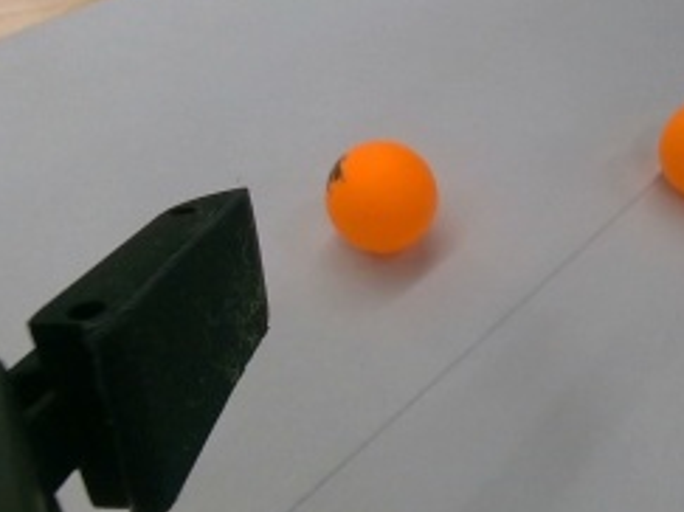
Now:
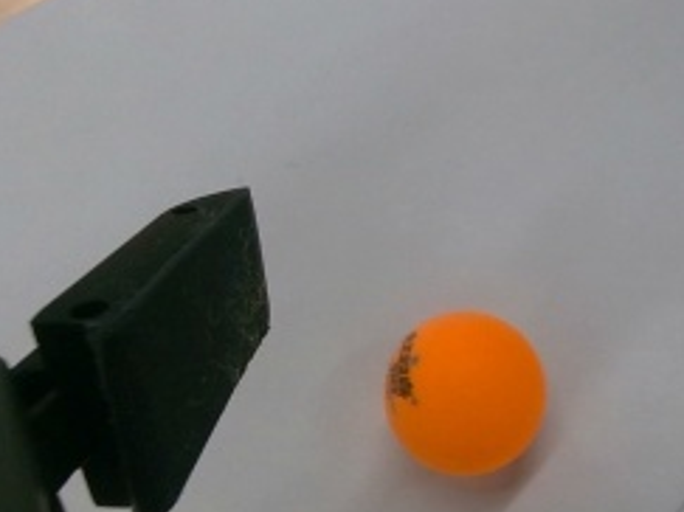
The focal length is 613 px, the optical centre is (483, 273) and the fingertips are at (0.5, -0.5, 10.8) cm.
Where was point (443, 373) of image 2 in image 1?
[365, 166]
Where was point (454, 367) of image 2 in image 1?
[372, 163]
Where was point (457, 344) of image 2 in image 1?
[376, 153]
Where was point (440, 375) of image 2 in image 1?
[362, 167]
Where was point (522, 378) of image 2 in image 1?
[422, 184]
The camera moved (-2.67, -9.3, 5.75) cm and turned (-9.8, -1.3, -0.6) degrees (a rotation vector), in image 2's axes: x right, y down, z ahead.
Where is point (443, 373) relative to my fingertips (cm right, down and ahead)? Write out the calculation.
In image 1: (365, 166)
Lens distortion: small
Without the rotation = (365, 166) rotated by (9.8, 1.3, 0.6) degrees = (376, 53)
Disparity in y = 53 - 373 = -320 px
Pixels from centre = 53 - 273 = -220 px
Depth = (focal length · move down - pixels from centre · move ahead) / disparity = (613 · (-9.3) - (-220) · 5.75) / (-320) = (-5700.9 - (-1265)) / (-320) = -4435.9 / (-320) = 13.9 cm
Right of the camera = (x - centre x) · depth / focal length = (443 - 483) · 13.9 / 613 = -0.9 cm
Down from the camera = (y - centre y) · depth / focal length = (373 - 273) · 13.9 / 613 = 2.3 cm
From the fingertips = (right, down, depth) - fingertips = (-0.9, 2.3, 13.9) - (0.5, -0.5, 10.8) = (-1.4, 2.8, 3.1) cm
Between the fingers? no
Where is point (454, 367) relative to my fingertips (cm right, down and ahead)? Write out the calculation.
In image 1: (372, 163)
Lens distortion: small
Without the rotation = (372, 163) rotated by (9.8, 1.3, 0.6) degrees = (383, 50)
Disparity in y = 50 - 367 = -317 px
Pixels from centre = 50 - 273 = -223 px
Depth = (focal length · move down - pixels from centre · move ahead) / disparity = (613 · (-9.3) - (-223) · 5.75) / (-317) = (-5700.9 - (-1282.25)) / (-317) = -4418.65 / (-317) = 13.9 cm
Right of the camera = (x - centre x) · depth / focal length = (454 - 483) · 13.9 / 613 = -0.7 cm
Down from the camera = (y - centre y) · depth / focal length = (367 - 273) · 13.9 / 613 = 2.1 cm
From the fingertips = (right, down, depth) - fingertips = (-0.7, 2.1, 13.9) - (0.5, -0.5, 10.8) = (-1.2, 2.6, 3.1) cm
Between the fingers? no
